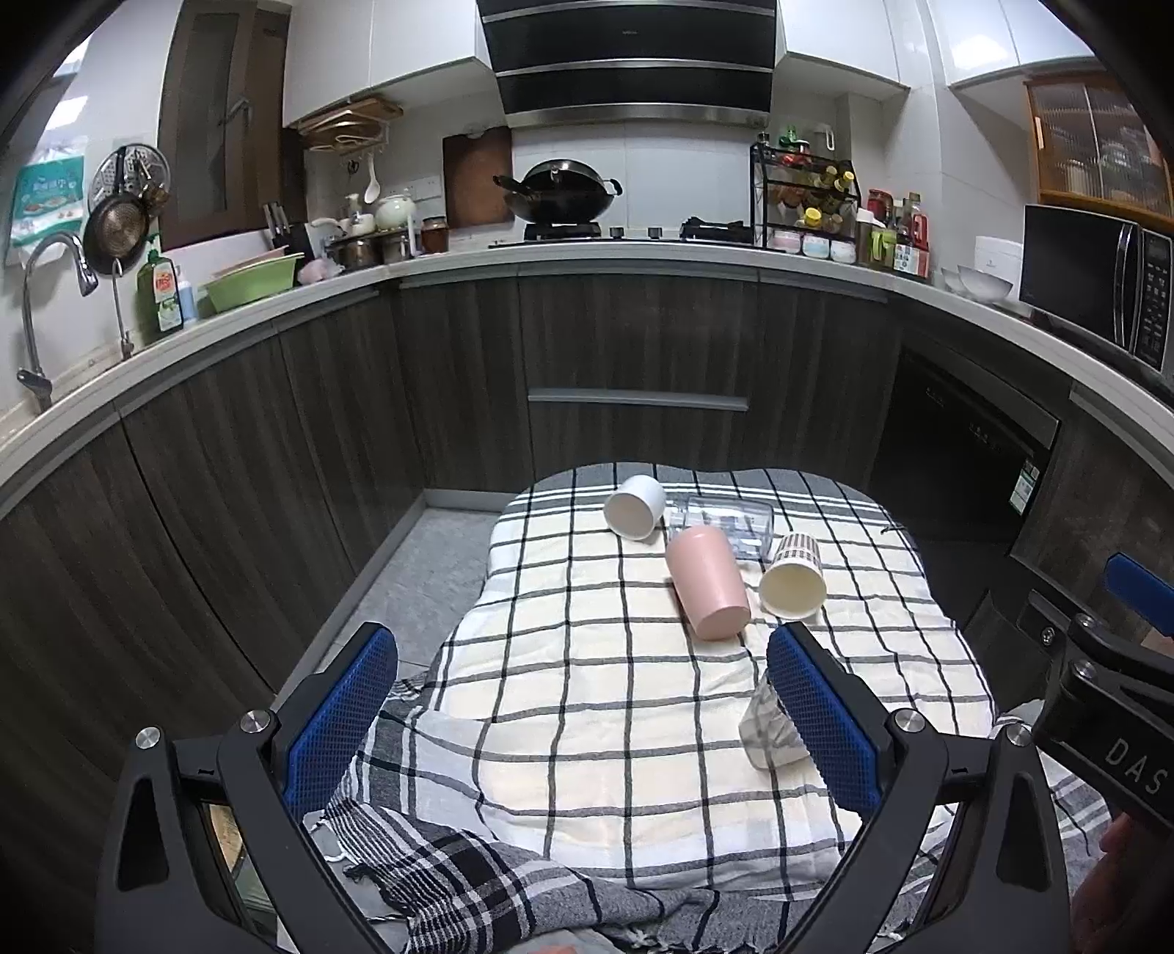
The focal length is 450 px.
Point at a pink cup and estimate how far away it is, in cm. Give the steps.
Position in the image: (703, 568)
Edges: (678, 595), (739, 572)
Size in pixels = √((739 - 678)² + (595 - 572)²) = 65 px
Physical size ≈ 6.7 cm
Distance = focal length · physical size / size in pixels = 450 · 6.7 / 65 = 46.4 cm
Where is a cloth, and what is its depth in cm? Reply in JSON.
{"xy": [569, 726], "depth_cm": 35.7}
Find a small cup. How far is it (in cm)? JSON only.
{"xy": [792, 591], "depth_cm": 44.1}
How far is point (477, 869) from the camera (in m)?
0.173
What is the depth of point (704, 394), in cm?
114.8
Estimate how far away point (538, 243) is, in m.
1.064
